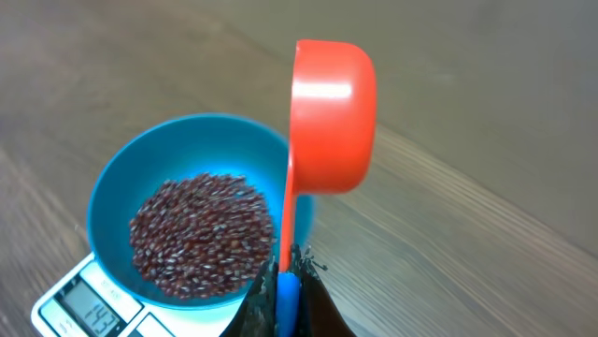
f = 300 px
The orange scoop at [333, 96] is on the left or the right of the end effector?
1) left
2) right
2)
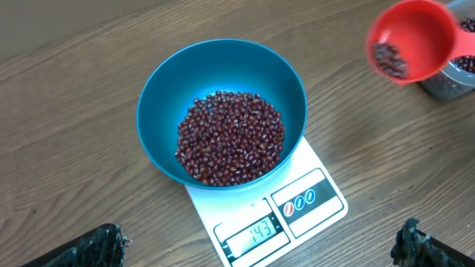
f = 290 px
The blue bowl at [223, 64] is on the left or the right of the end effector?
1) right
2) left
2)
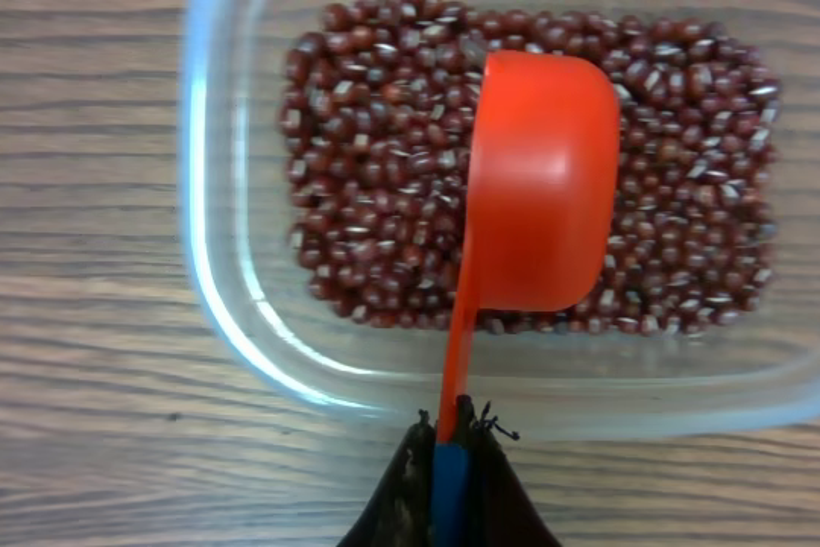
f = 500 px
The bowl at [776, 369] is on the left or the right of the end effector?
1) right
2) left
1)
